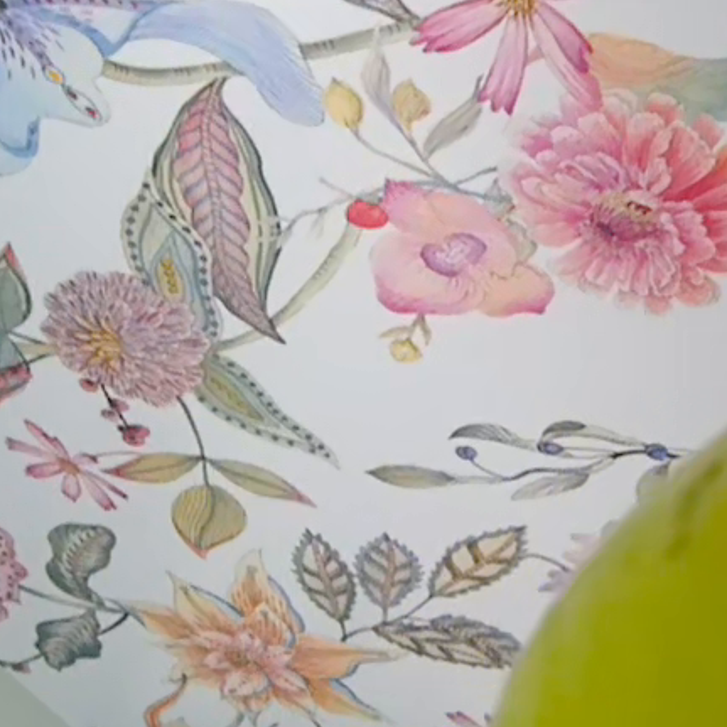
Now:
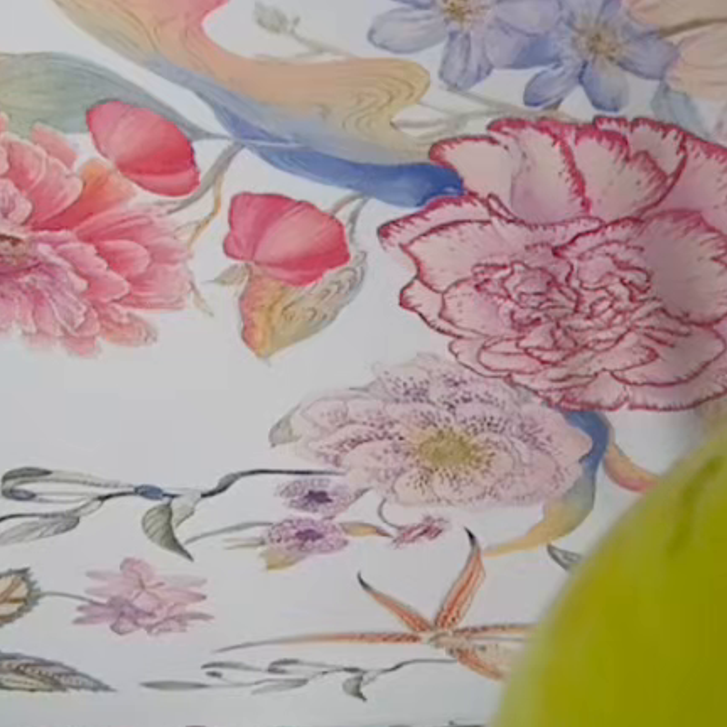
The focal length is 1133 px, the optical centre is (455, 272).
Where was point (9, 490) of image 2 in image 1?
[544, 443]
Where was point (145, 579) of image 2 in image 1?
hidden
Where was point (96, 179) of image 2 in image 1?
[726, 159]
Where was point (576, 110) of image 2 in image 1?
out of view
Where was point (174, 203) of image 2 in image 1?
out of view
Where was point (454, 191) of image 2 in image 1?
out of view
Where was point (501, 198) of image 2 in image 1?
out of view
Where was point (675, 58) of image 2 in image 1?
out of view
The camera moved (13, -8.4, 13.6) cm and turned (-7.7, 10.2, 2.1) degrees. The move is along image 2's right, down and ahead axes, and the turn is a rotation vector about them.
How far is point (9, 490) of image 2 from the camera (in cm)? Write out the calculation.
In image 1: (544, 443)
Lens distortion: small, but non-square pixels can throw off triangulation
Estimated depth ≈ 48.6 cm
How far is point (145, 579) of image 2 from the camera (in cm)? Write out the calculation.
In image 1: hidden, so can't triangulate
Estimated depth ≈ 55.7 cm
